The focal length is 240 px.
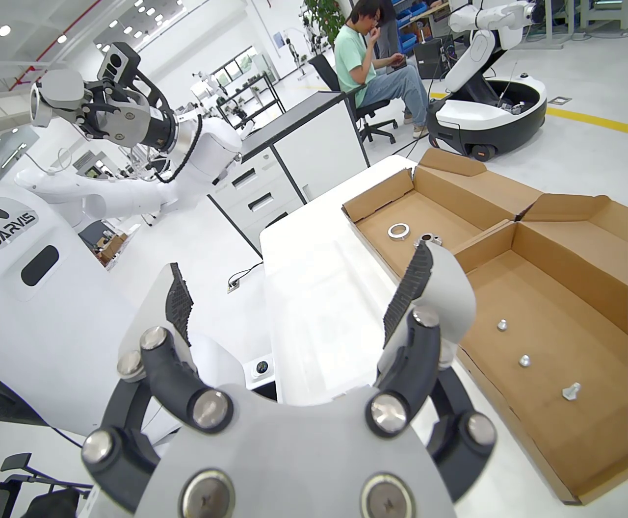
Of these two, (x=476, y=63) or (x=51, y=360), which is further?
(x=476, y=63)

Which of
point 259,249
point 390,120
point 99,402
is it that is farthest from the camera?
point 390,120

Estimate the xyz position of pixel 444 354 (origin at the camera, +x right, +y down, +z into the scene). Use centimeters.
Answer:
(4.8, 3.5, 7.6)

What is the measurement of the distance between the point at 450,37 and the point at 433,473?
4.132 m

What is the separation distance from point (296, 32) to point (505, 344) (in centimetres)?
614.4

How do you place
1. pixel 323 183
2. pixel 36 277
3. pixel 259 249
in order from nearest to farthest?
pixel 36 277 → pixel 323 183 → pixel 259 249

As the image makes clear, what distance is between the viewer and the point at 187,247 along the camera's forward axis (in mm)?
3071

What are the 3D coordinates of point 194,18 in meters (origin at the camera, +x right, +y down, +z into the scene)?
(-2.081, -4.542, 4.350)

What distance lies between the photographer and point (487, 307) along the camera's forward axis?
378mm

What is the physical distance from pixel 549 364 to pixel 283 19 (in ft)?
20.484

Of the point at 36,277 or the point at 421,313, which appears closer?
the point at 421,313

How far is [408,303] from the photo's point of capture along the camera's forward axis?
87mm

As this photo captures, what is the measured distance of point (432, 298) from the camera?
0.082m

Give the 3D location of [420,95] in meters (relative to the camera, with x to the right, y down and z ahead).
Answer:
(1.023, -1.324, 1.937)

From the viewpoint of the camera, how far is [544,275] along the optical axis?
364 mm

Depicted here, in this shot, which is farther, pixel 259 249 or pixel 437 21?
pixel 437 21

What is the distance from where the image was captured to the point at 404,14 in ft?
12.206

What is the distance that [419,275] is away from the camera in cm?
9.0

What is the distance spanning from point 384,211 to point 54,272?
688mm

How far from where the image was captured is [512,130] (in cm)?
135.9

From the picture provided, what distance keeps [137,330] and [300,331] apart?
479mm

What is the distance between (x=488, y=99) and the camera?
1474 mm

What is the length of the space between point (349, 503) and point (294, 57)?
621.6 cm
